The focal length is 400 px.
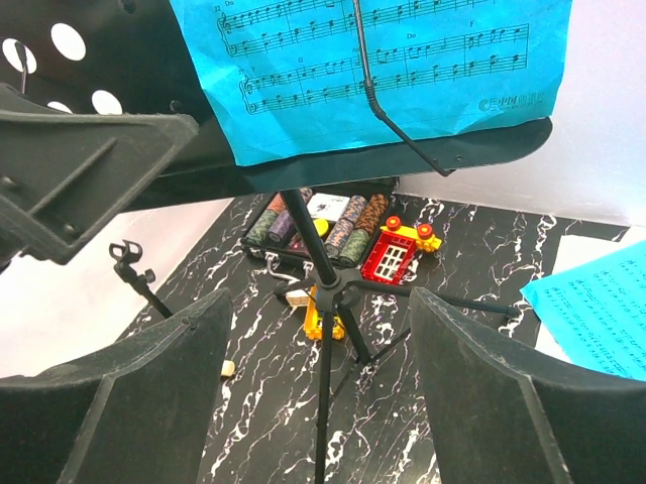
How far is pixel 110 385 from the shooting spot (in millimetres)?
67

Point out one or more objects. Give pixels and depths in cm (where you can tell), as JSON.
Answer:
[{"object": "small black mic stand", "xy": [136, 275]}, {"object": "tripod hub", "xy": [328, 277], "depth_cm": 45.5}, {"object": "red toy bus", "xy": [394, 253], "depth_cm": 76.1}, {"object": "yellow block", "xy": [313, 329], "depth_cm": 67.9}]

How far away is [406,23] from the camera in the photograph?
8.35 inches

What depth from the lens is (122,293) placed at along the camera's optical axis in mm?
885

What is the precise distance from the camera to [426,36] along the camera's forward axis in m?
0.215

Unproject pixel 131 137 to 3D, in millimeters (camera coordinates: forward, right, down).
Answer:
(181, -88, -50)

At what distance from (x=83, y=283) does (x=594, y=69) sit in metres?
0.962

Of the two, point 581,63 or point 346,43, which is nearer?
point 346,43

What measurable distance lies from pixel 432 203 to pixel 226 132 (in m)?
0.645

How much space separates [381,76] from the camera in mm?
231

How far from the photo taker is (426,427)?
1.815 ft

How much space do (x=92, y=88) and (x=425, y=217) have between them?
2.162 ft

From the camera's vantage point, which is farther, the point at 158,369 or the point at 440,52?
the point at 440,52

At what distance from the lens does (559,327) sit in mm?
586

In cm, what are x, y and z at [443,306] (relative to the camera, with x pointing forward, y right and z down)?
(12.2, 3.7, 1.9)

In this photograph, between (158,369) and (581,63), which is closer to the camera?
(158,369)

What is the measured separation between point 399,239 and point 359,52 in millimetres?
549

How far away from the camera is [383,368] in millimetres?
627
